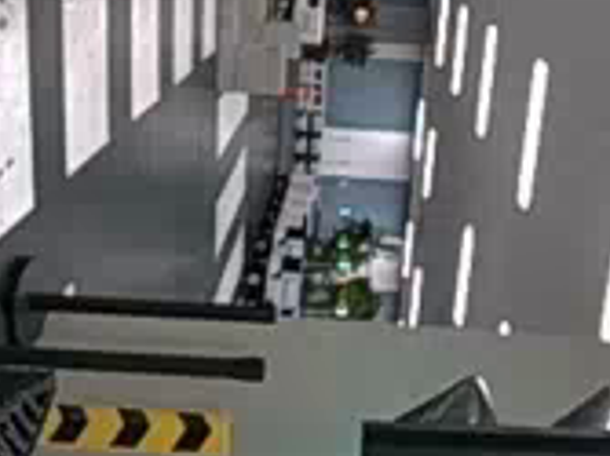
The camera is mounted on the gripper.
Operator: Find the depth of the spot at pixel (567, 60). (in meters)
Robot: 5.59 m
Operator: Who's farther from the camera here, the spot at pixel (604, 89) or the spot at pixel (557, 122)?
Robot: The spot at pixel (557, 122)
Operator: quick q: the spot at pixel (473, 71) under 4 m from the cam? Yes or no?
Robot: No
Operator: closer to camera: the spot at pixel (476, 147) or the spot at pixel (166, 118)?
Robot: The spot at pixel (166, 118)
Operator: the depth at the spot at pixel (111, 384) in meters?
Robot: 2.67 m
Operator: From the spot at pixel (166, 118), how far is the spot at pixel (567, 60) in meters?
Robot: 2.92 m
